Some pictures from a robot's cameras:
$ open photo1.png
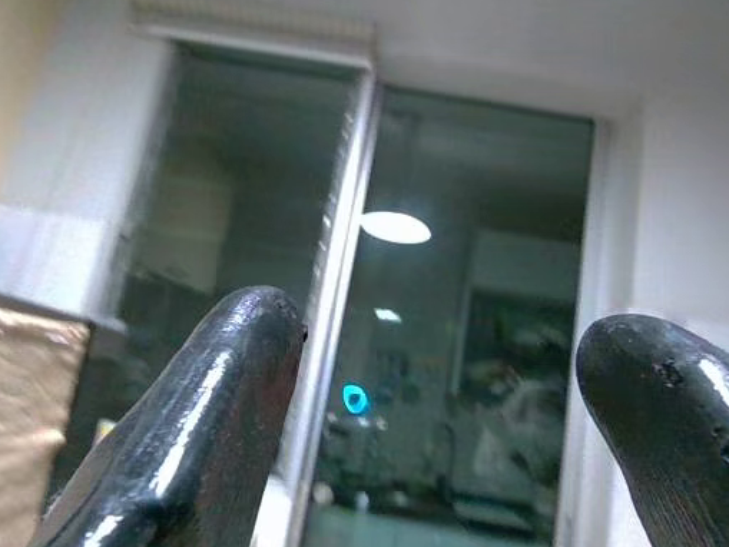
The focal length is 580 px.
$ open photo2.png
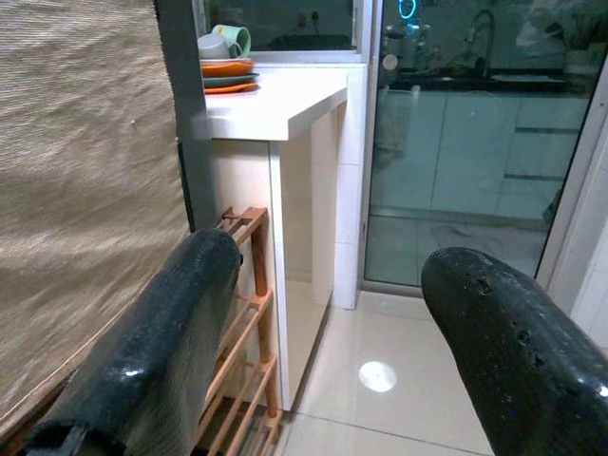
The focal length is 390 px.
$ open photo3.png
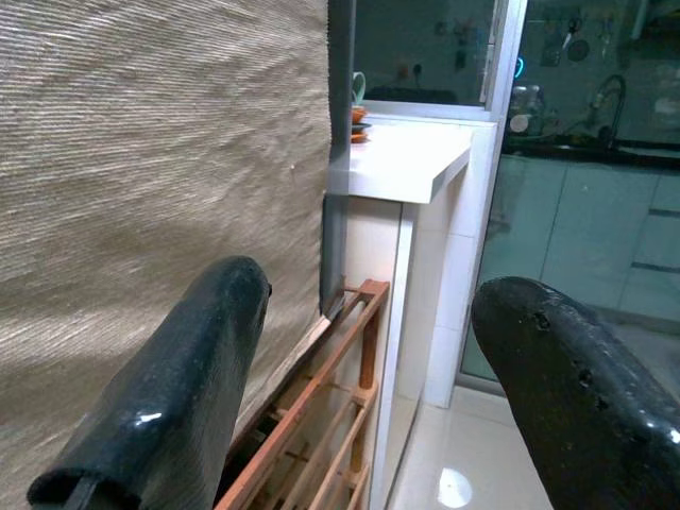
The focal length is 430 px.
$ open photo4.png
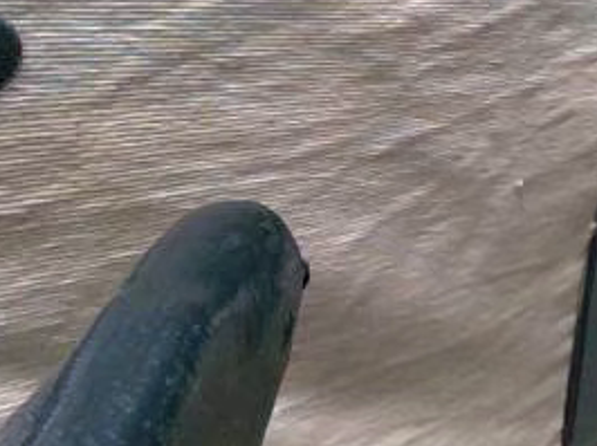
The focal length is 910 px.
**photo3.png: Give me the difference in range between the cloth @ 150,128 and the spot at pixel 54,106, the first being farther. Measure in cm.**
3.8 cm

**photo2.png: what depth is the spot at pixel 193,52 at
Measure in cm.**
44.7 cm

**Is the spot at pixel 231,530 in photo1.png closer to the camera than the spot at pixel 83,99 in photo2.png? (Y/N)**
Y

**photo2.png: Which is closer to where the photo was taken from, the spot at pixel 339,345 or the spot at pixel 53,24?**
the spot at pixel 53,24

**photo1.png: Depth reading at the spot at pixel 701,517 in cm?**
6.6 cm

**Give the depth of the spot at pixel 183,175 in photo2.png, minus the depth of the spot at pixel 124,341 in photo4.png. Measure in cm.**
37.5 cm

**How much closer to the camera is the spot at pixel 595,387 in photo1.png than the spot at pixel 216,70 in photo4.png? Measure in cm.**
17.1 cm

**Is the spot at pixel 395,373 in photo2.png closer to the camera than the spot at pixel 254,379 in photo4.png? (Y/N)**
N

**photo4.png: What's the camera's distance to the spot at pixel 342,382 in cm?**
32.8 cm

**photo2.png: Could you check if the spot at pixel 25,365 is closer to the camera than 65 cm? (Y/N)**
Y

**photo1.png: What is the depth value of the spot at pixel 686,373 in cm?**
7.1 cm

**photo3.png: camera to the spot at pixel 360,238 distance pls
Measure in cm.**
60.7 cm

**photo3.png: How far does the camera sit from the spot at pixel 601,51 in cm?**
101.5 cm

